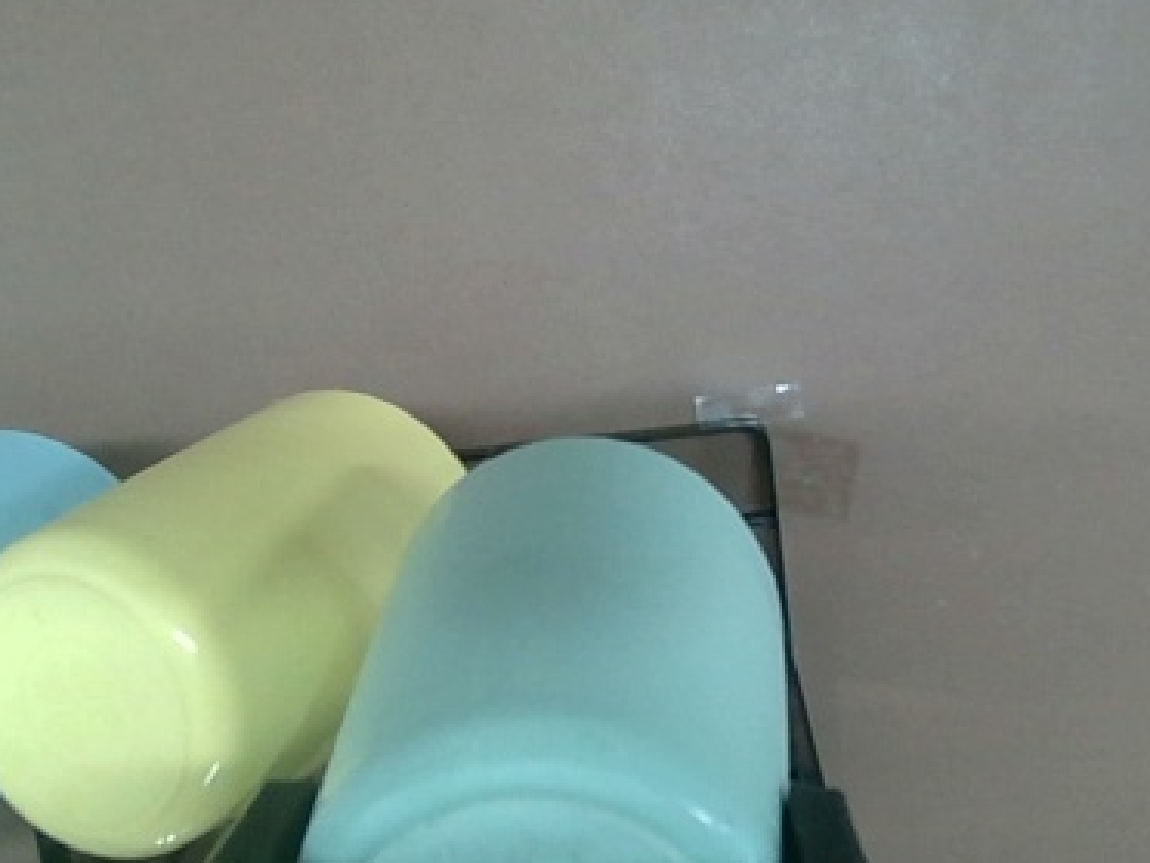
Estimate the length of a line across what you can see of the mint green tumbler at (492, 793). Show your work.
Real span ≈ 5.3 cm
Endpoints: (323, 793), (786, 793)
Span in the image = 786 - 323 = 463 px
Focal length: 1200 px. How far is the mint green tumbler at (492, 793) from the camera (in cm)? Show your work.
Distance from the camera = focal length · real span / span in the image = 1200 · 5.3 / 463 = 13.7 cm
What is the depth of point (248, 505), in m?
0.209
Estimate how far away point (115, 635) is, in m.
0.180
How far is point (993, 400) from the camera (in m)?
0.343
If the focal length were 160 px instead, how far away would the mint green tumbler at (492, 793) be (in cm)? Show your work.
Distance from the camera = focal length · real span / span in the image = 160 · 5.3 / 463 = 1.8 cm
